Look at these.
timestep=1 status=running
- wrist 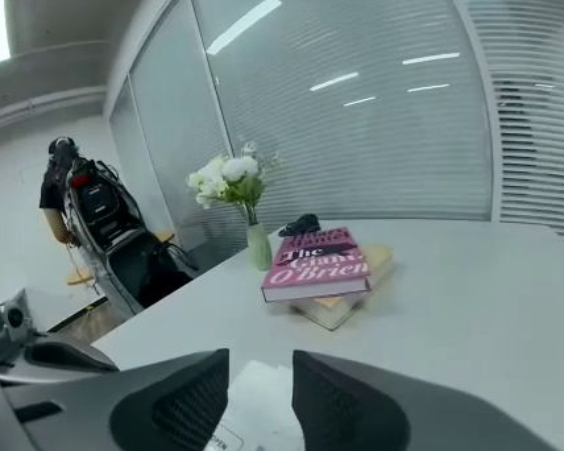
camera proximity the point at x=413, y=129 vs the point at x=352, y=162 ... the point at x=413, y=129
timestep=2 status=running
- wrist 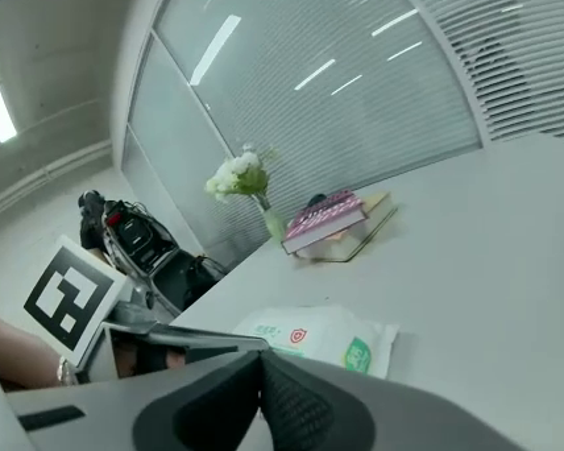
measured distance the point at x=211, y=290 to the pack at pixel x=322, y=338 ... 20.0 inches
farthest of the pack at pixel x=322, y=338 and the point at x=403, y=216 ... the point at x=403, y=216
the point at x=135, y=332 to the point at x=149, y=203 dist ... 118.3 inches
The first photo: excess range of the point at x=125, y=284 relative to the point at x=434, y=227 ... 6.1 inches
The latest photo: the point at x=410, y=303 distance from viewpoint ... 7.4 inches
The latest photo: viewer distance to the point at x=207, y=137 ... 48.7 inches
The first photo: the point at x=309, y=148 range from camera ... 32.3 inches
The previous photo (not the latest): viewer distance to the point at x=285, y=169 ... 36.3 inches
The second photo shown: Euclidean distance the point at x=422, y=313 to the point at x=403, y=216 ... 10.5 inches
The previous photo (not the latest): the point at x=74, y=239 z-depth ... 26.3 inches
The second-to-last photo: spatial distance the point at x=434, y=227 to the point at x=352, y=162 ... 14.3 inches
